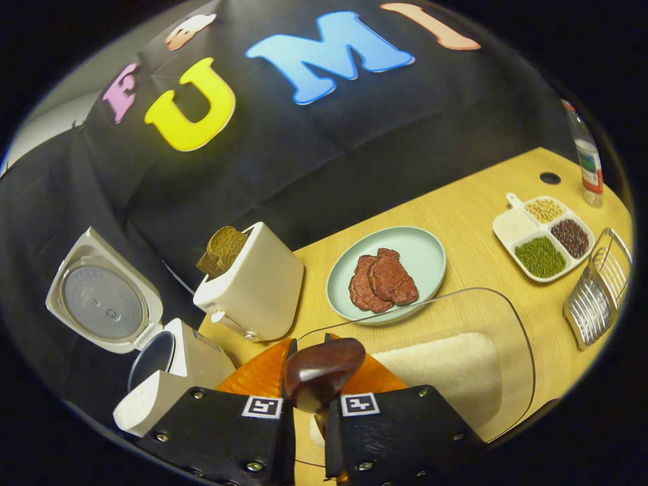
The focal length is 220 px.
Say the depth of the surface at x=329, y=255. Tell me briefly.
Roughly 53.4 centimetres.
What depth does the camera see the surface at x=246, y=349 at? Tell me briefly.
The camera is 39.1 centimetres from the surface at x=246, y=349.
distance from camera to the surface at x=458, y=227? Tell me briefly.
That's 35.5 centimetres.
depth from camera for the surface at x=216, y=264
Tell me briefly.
I'd say 34.3 centimetres.
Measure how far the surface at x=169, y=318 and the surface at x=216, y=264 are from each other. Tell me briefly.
They're about 64.2 centimetres apart.
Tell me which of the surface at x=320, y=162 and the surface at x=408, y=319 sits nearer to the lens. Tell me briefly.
The surface at x=408, y=319.
